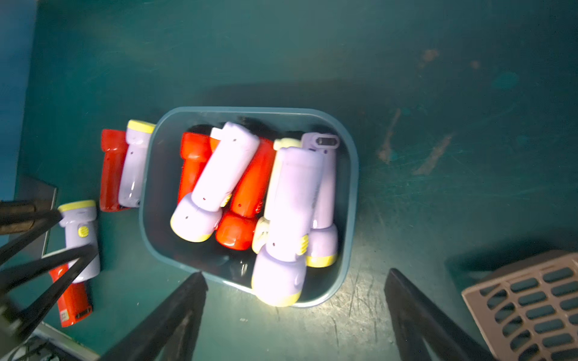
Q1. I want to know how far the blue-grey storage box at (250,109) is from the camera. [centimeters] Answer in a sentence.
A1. Looking through the camera, the blue-grey storage box at (250,109) is about 19.7 centimetres away.

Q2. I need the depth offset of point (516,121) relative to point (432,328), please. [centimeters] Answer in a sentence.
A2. The camera's distance to point (516,121) is greater than its distance to point (432,328) by 12.2 centimetres.

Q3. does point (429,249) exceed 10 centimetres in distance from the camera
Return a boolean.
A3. True

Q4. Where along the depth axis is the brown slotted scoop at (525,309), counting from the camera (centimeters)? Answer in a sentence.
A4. The photo places the brown slotted scoop at (525,309) at a depth of 17.2 centimetres.

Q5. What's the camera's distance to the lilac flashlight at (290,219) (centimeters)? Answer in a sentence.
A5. The photo places the lilac flashlight at (290,219) at a depth of 16.8 centimetres.

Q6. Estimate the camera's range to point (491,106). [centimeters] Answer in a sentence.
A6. Along the camera's viewing axis, point (491,106) is 19.4 centimetres out.

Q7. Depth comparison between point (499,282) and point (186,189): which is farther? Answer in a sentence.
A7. Of point (499,282) and point (186,189), the one farther from the camera is point (186,189).

